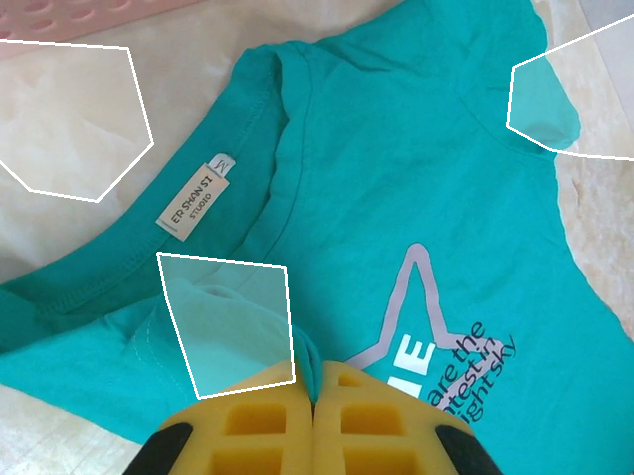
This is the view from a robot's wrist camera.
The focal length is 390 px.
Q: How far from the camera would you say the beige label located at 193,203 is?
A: ~19 cm
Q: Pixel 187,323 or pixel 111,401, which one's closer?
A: Pixel 187,323
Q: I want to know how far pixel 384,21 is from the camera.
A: ~24 cm
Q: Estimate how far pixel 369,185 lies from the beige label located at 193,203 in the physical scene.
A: ~11 cm
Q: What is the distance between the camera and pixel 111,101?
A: ~18 cm
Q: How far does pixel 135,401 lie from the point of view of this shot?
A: ~17 cm
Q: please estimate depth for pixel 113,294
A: ~18 cm
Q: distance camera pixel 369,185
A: ~24 cm
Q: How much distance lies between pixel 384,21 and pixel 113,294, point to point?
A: ~22 cm
